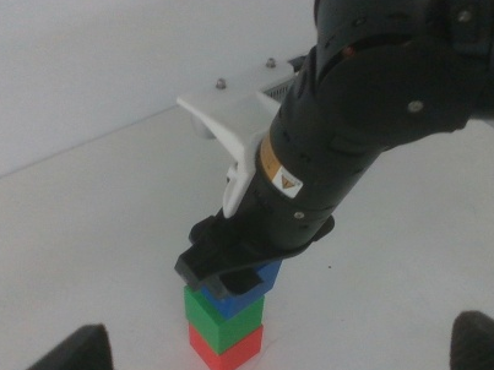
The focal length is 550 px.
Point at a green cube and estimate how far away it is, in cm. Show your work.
Location: (221, 331)
Endpoints: (186, 318), (256, 327)
Span in pixels = √((256 − 186)² + (327 − 318)²) = 71 px
Actual span ≈ 6.3 cm
Distance from the camera = focal length × actual span / span in pixels = 550 × 6.3 / 71 = 48.8 cm
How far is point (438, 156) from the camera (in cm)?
78.2
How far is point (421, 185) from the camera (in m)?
0.743
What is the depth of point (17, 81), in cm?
63.3
